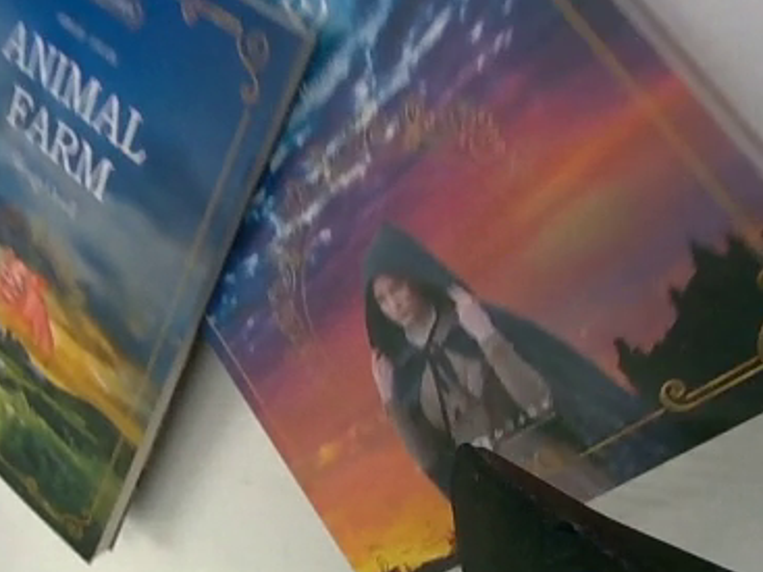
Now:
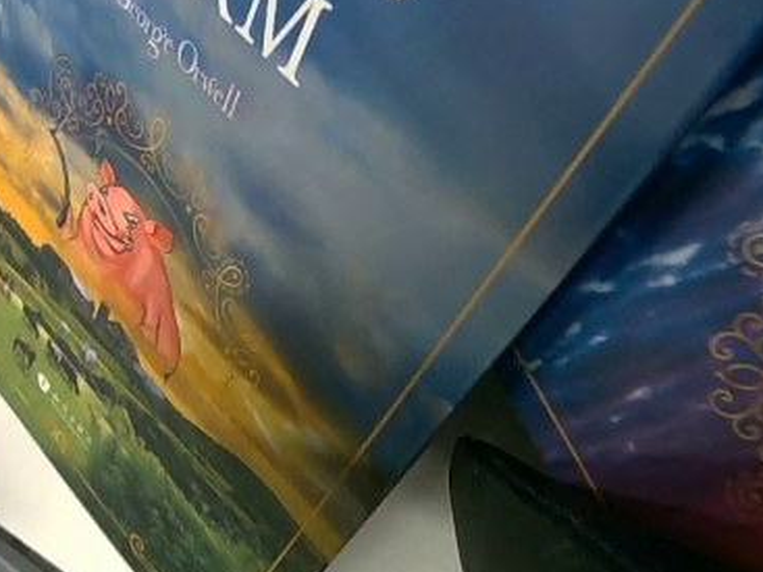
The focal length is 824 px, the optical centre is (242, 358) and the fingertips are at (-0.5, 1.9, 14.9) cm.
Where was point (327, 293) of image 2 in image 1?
[123, 296]
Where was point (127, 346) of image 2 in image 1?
[23, 352]
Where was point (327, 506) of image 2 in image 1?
[133, 414]
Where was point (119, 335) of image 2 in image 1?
[18, 346]
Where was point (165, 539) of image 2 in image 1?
[49, 474]
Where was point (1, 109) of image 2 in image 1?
out of view
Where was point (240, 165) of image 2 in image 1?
[79, 240]
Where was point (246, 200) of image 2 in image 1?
[82, 257]
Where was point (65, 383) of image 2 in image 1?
out of view
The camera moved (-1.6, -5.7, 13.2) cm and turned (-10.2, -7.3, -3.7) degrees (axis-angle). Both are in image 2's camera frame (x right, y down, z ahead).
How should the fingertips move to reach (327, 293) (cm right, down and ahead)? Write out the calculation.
Match in image 1: (123, 296)
Lens distortion: small
With the camera's turn undone = (123, 296) rotated by (10.2, 7.3, 3.7) degrees = (236, 142)
Shift in y = 142 − 293 = -151 px
Pixels from centre = 142 − 358 = -216 px
Depth = (focal length × move down − pixels from centre × move ahead) / shift = (824 × (-5.7) − (-216) × 13.2) / (-151) = (-4696.8 − (-2851.2)) / (-151) = -1845.6 / (-151) = 12.2 cm
Right of the camera = (x − centre x) × depth / focal length = (327 − 242) × 12.2 / 824 = 1.3 cm
Down from the camera = (y − centre y) × depth / focal length = (293 − 358) × 12.2 / 824 = -1.0 cm
From the fingertips = (right, down, depth) − fingertips = (1.3, -1.0, 12.2) − (-0.5, 1.9, 14.9) = (1.8, -2.9, -2.7) cm
If I closed now, would that point be between the fingertips? no
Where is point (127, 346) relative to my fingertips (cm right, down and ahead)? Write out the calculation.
Match in image 1: (23, 352)
Lens distortion: small
With the camera's turn undone = (23, 352) rotated by (10.2, 7.3, 3.7) degrees = (135, 195)
Shift in y = 195 − 346 = -151 px
Pixels from centre = 195 − 358 = -163 px
Depth = (focal length × move down − pixels from centre × move ahead) / shift = (824 × (-5.7) − (-163) × 13.2) / (-151) = (-4696.8 − (-2151.6)) / (-151) = -2545.2 / (-151) = 16.9 cm
Right of the camera = (x − centre x) × depth / focal length = (127 − 242) × 16.9 / 824 = -2.4 cm
Down from the camera = (y − centre y) × depth / focal length = (346 − 358) × 16.9 / 824 = -0.2 cm
From the fingertips = (right, down, depth) − fingertips = (-2.4, -0.2, 16.9) − (-0.5, 1.9, 14.9) = (-1.9, -2.1, 2.0) cm
If I closed now, would that point be between the fingertips? no
